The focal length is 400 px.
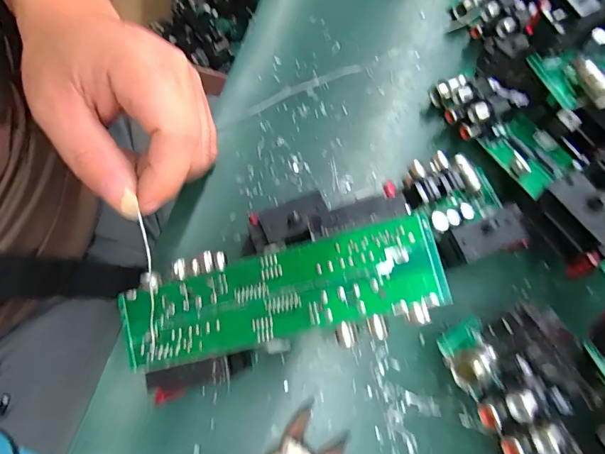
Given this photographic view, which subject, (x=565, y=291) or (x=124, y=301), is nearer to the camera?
(x=124, y=301)

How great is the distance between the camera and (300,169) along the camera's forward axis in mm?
238

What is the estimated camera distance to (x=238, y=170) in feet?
0.779

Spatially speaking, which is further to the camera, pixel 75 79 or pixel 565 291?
pixel 565 291

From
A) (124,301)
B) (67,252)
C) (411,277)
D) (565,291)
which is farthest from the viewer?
(67,252)

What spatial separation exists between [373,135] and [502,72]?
0.263 ft

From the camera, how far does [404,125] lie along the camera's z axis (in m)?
0.249

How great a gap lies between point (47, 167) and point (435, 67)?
11.96 inches

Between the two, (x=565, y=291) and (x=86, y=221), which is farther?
(x=86, y=221)

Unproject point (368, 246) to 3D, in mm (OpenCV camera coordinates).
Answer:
(27, 8, 163)

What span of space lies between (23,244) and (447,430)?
1.073 ft

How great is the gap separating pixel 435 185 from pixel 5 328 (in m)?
0.353

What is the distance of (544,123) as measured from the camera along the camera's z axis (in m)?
0.225

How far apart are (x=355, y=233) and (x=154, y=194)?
87 millimetres

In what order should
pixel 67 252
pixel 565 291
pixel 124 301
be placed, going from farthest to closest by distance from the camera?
1. pixel 67 252
2. pixel 565 291
3. pixel 124 301

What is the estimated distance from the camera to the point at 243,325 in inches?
6.82

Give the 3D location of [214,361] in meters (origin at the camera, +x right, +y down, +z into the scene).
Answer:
(-0.039, 0.059, 0.174)

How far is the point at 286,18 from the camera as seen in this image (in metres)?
0.267

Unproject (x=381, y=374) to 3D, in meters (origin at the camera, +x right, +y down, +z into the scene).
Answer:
(0.042, 0.078, 0.208)

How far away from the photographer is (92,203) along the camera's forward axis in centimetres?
34.7

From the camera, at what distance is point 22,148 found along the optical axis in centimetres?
30.5

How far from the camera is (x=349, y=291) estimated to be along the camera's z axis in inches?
6.45

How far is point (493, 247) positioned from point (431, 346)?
6.2 centimetres
